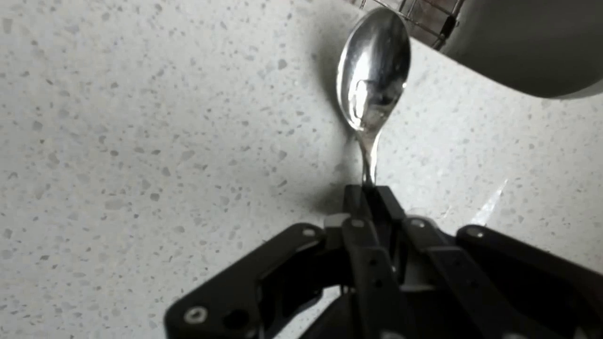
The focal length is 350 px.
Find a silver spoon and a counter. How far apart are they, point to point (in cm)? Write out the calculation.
Silver spoon: pixel (374, 70), depth: about 15.2 cm
Counter: pixel (142, 141), depth: about 14.5 cm
Difference in the image plane: about 10.4 cm
Depth difference = 15.2 - 14.5 = 0.7 cm
Distance = sqrt(difference in the image plane^2 + depth difference^2) = sqrt(10.4^2 + 0.7^2) = 10.4 cm
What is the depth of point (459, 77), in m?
0.171
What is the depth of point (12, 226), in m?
0.140
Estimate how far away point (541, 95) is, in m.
0.223
